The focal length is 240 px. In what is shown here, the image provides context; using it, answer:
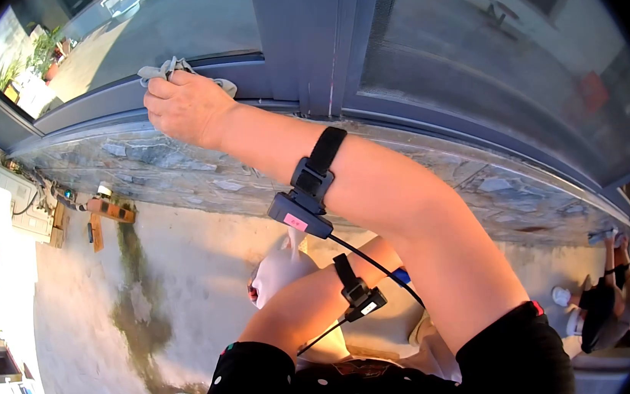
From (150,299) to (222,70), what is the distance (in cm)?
101.6

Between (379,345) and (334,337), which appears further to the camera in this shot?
(379,345)

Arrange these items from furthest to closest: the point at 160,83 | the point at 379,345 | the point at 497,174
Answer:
the point at 379,345
the point at 497,174
the point at 160,83

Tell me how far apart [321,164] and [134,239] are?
3.622 ft

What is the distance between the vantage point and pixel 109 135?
0.334 meters

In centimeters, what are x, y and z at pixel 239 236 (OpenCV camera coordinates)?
(-29.1, 14.8, 86.4)

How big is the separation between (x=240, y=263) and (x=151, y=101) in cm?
72.8

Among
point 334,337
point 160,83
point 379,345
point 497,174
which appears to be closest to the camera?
point 160,83

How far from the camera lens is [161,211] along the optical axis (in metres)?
0.882

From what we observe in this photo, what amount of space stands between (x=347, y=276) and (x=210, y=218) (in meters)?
0.740

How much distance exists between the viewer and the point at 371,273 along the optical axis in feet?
1.090

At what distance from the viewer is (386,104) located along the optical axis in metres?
0.275

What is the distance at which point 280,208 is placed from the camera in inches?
9.70

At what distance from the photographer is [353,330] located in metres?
0.768

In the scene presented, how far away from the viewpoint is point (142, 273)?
0.810 m

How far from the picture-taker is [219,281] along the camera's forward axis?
2.662 feet

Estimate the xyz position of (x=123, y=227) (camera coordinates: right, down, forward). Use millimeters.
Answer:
(-944, 137, 873)

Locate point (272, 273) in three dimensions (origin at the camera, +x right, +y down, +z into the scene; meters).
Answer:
(-0.069, 0.125, 0.369)

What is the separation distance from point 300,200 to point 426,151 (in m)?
0.200

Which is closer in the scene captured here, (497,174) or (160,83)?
(160,83)

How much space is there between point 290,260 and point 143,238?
888 millimetres

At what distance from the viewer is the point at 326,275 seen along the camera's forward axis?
1.116ft

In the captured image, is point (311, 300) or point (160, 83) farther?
point (311, 300)
